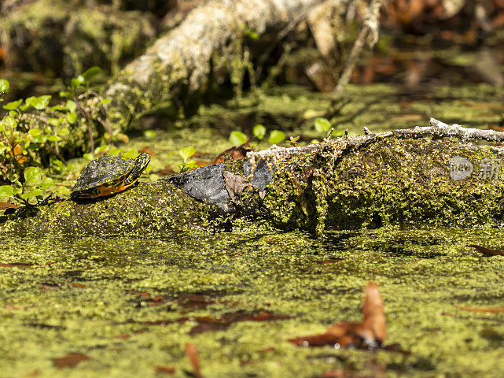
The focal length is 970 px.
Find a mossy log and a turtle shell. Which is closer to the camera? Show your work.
Mossy log: pixel (208, 43), depth ≈ 281.2 cm
Turtle shell: pixel (108, 176), depth ≈ 181.9 cm
Depths: 181.9 < 281.2
Closer to the camera: turtle shell
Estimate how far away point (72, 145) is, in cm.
228.9
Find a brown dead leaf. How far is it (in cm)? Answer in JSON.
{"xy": [355, 330], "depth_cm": 139.3}
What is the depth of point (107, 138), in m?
2.307
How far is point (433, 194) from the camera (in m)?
1.820
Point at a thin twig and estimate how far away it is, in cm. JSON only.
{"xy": [419, 133], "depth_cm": 185.5}
